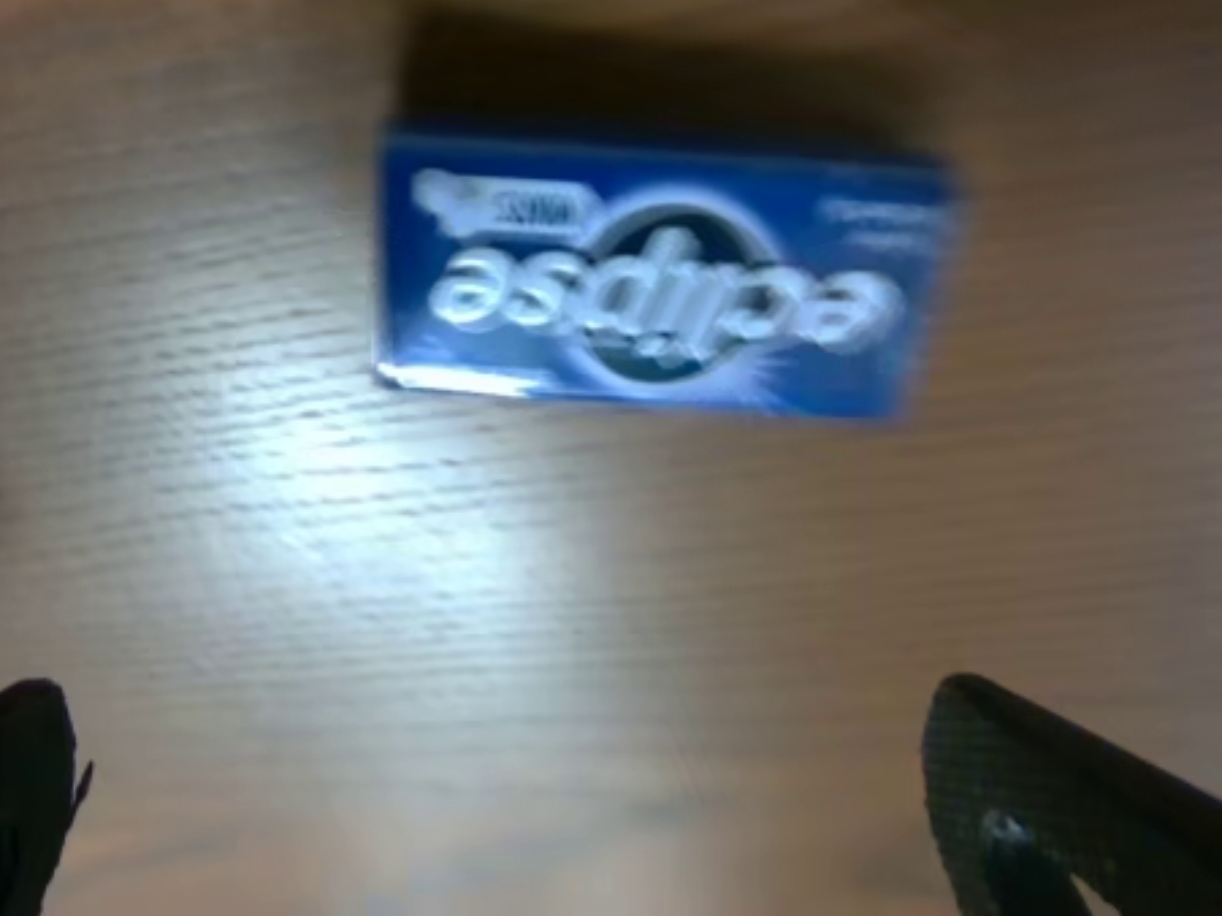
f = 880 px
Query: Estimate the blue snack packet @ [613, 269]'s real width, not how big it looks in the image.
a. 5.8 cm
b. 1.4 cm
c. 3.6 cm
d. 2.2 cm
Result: c
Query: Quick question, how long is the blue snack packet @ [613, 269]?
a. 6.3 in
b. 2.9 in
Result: b
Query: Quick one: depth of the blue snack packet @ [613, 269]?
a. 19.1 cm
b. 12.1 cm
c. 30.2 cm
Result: b
